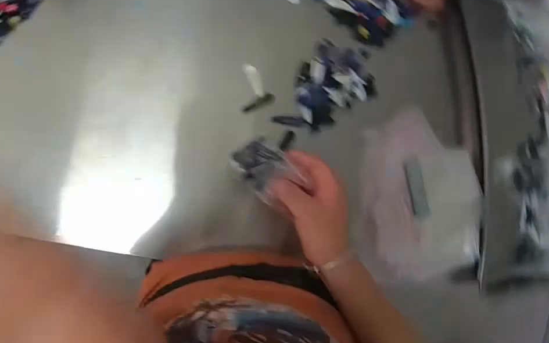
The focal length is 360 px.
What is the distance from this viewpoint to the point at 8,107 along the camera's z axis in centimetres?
66.8

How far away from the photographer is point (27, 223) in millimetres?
717

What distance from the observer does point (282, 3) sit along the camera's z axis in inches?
21.04

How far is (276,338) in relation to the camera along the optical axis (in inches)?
11.63

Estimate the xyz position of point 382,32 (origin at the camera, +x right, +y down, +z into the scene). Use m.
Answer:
(0.184, -0.215, 0.523)

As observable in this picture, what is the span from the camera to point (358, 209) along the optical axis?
47.8 centimetres

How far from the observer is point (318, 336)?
31.1 cm

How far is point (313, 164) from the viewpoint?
389mm

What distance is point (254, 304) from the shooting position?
321 millimetres

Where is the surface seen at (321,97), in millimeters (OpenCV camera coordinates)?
(68, -102, 489)

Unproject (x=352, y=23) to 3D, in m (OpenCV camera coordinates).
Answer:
(0.133, -0.225, 0.514)

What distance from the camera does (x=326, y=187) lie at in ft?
1.241
